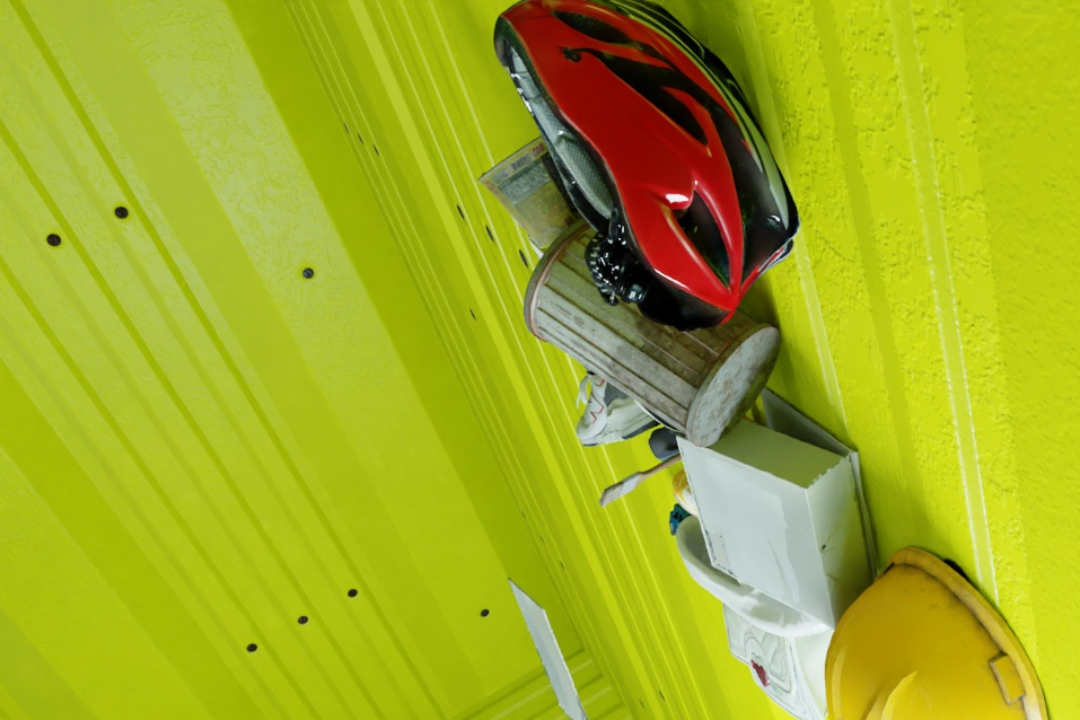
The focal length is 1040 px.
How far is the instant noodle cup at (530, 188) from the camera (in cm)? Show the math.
Edge pixels: (505, 157), (562, 234)
True size across the view ≈ 11.1 cm
Size in pixels = √((562 − 505)² + (234 − 157)²) = 96 px
Distance from the camera = focal length × true size ÷ size in pixels = 1040 × 11.1 ÷ 96 = 120.2 cm
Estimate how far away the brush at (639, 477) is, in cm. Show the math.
Edge pixels: (599, 501), (680, 456)
True size across the view ≈ 11.1 cm
Size in pixels = √((680 − 599)² + (501 − 456)²) = 93 px
Distance from the camera = focal length × true size ÷ size in pixels = 1040 × 11.1 ÷ 93 = 124.1 cm
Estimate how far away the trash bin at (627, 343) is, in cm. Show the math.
Edge pixels: (531, 275), (756, 397)
True size across the view ≈ 22.7 cm
Size in pixels = √((756 − 531)² + (397 − 275)²) = 256 px
Distance from the camera = focal length × true size ÷ size in pixels = 1040 × 22.7 ÷ 256 = 92.2 cm
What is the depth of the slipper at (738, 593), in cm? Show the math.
Edge pixels: (677, 528), (815, 635)
True size across the view ≈ 18.2 cm
Size in pixels = √((815 − 677)² + (635 − 528)²) = 175 px
Distance from the camera = focal length × true size ÷ size in pixels = 1040 × 18.2 ÷ 175 = 108.2 cm
